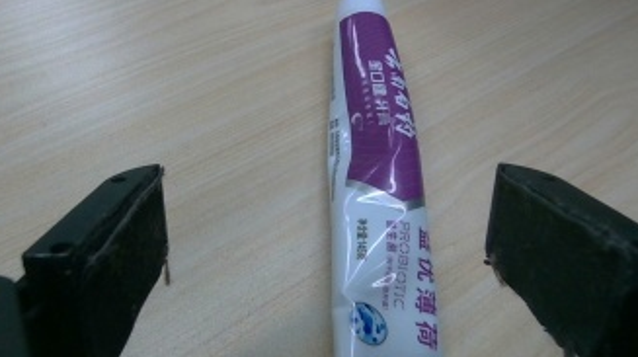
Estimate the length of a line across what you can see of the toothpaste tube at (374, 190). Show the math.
True size ≈ 3.4 cm
Opposite edges: (331, 191), (422, 189)
Size in the image = √((422 − 331)² + (191 − 189)²) = 91 px
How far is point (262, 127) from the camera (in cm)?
20.0
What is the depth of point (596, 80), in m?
0.229
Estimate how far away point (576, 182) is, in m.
0.186
